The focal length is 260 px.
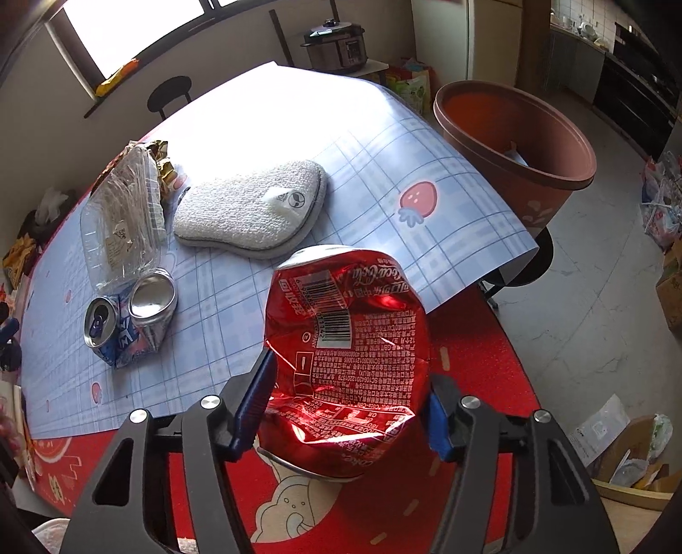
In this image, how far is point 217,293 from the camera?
0.18 m

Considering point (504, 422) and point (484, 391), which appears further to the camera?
point (484, 391)

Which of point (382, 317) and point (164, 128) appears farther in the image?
point (164, 128)

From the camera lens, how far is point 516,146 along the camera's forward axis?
35.8 centimetres

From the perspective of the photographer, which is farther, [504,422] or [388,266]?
[388,266]

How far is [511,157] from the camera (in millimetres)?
343

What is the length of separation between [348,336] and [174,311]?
6.40 inches

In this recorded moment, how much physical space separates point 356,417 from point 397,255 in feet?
0.31

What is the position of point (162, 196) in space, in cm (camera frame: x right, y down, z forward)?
(-20.7, -10.2, 24.5)

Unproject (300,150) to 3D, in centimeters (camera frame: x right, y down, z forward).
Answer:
(-3.7, -12.7, 22.6)

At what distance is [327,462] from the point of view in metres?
0.08

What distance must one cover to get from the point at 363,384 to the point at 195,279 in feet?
0.55

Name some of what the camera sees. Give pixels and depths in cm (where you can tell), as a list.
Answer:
- rice cooker (337,43)
- crushed blue can (124,318): 18.6 cm
- crushed red cola can (348,341): 10.5 cm
- brown trash bucket (533,171): 20.4 cm
- snack wrapper (158,160)
- clear plastic clamshell (122,226)

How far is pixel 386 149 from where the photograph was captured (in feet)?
0.55

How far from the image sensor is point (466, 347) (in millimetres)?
129

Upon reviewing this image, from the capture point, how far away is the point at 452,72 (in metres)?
1.01

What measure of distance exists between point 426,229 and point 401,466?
13.4 centimetres

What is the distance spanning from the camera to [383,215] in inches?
6.37
